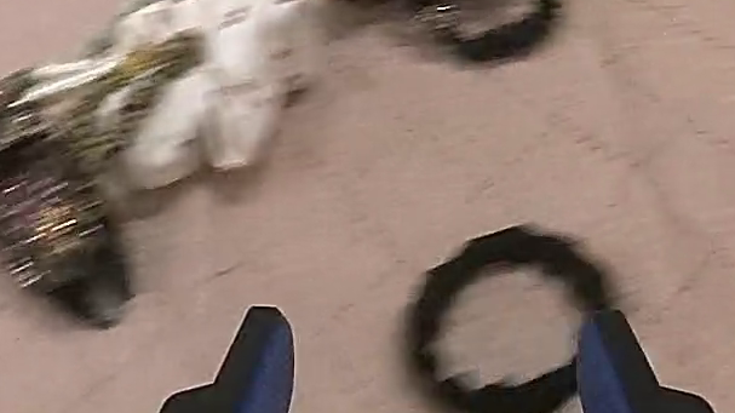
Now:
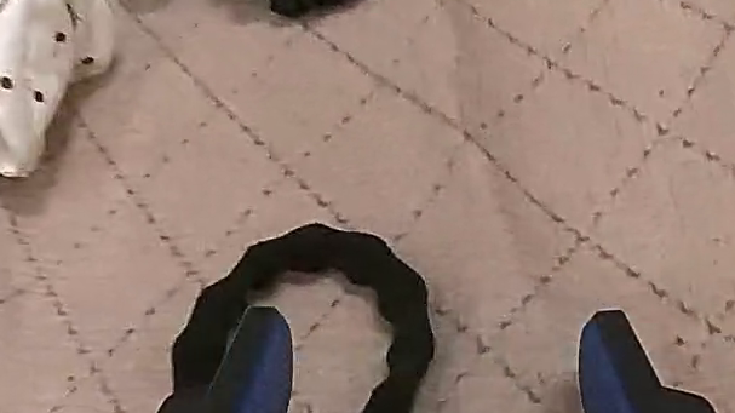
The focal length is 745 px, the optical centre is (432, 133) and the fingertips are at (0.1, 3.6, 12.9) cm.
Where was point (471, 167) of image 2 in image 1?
[639, 192]
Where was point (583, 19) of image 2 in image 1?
[710, 88]
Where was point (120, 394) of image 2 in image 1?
[338, 359]
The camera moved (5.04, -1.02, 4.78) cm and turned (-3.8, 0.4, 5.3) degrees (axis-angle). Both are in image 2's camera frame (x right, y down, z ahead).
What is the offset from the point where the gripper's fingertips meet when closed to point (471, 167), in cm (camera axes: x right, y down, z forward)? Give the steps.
In image 1: (639, 192)
Lens distortion: small
Without the rotation = (639, 192) rotated by (3.8, -0.4, -5.3) degrees = (635, 123)
Disparity in x = 635 - 471 = 164 px
Pixels from centre = 635 - 432 = 203 px
Depth = (focal length * move right - pixels from centre * move ahead) / disparity = (745 * 5.04 - 203 * 4.78) / 164 = (3754.8 - 970.34) / 164 = 2784.46 / 164 = 17.0 cm
Right of the camera = (x - centre x) * depth / focal length = (471 - 432) * 17.0 / 745 = 0.9 cm
Down from the camera = (y - centre y) * depth / focal length = (167 - 133) * 17.0 / 745 = 0.8 cm
Offset = (right, down, depth) - fingertips = (0.9, 0.8, 17.0) - (0.1, 3.6, 12.9) = (0.8, -2.8, 4.1) cm
Between the fingers? no
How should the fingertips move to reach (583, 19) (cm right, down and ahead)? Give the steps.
In image 1: (710, 88)
Lens distortion: too large to triangulate
Depth by eye ≈ 19.0 cm
Right of the camera = (x - centre x) * depth / focal length = (583 - 432) * 19.0 / 745 = 3.9 cm
Down from the camera = (y - centre y) * depth / focal length = (19 - 133) * 19.0 / 745 = -2.9 cm
Offset = (right, down, depth) - fingertips = (3.9, -2.9, 19.0) - (0.1, 3.6, 12.9) = (3.8, -6.5, 6.1) cm
Between the fingers? no
